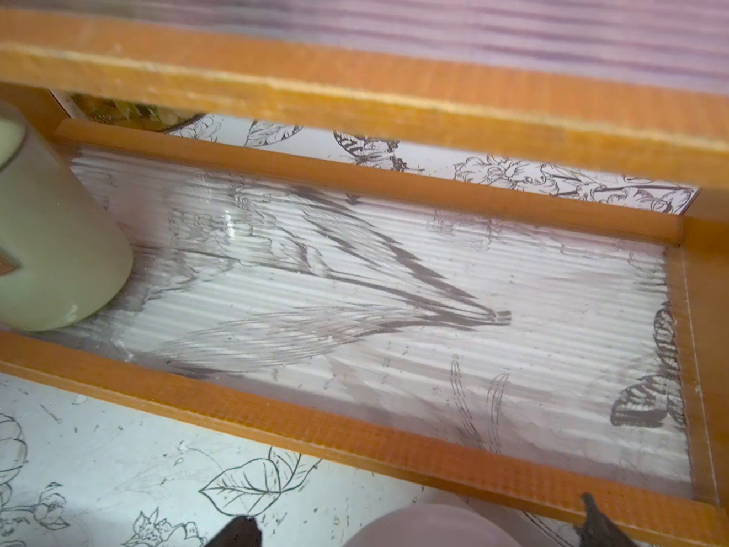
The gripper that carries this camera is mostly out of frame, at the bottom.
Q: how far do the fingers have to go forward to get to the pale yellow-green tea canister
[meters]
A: 0.105
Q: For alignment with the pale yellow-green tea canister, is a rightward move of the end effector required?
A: No
